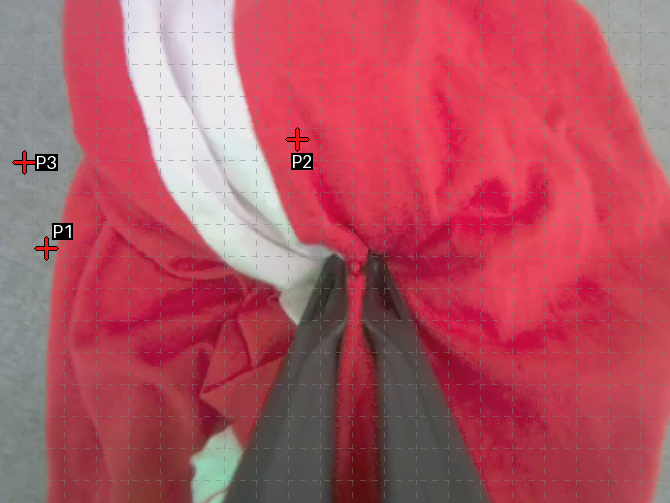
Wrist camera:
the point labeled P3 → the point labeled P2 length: 10.9cm
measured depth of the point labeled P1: 12.6cm
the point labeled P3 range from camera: 13.3cm
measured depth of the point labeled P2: 10.4cm
